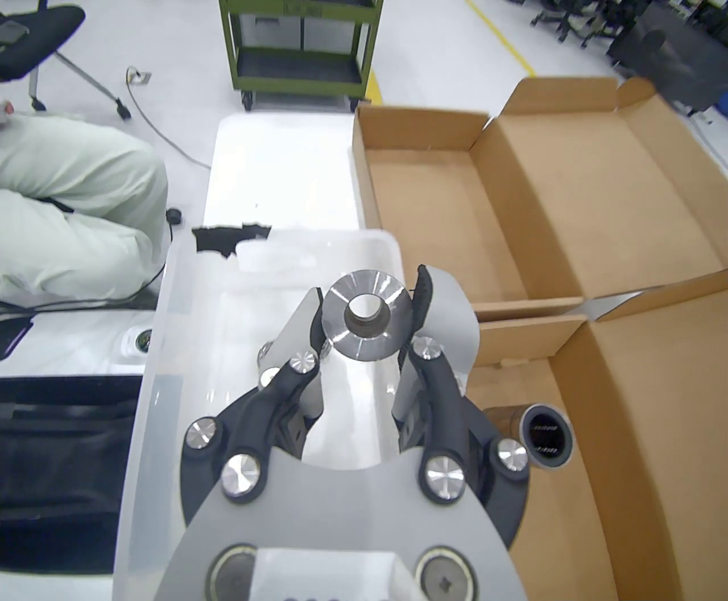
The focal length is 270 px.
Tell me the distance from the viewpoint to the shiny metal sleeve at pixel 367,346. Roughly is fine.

roughly 0.11 m

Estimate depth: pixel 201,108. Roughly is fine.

roughly 1.29 m

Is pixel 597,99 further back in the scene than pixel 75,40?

no

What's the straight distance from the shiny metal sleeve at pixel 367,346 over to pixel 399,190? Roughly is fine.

roughly 0.34 m

